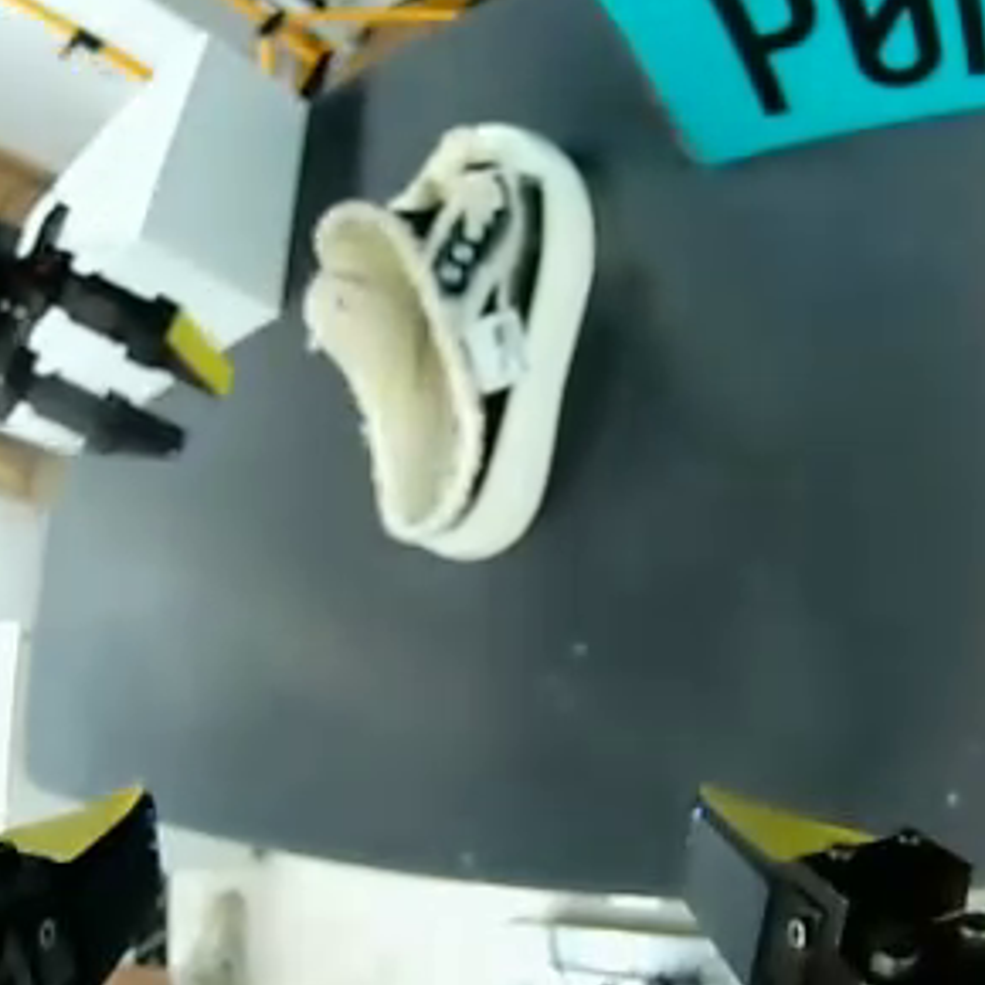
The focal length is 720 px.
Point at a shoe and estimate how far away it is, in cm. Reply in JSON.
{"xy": [443, 300], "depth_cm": 30.5}
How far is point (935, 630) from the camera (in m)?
0.230
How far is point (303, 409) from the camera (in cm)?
49.9
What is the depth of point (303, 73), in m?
1.980
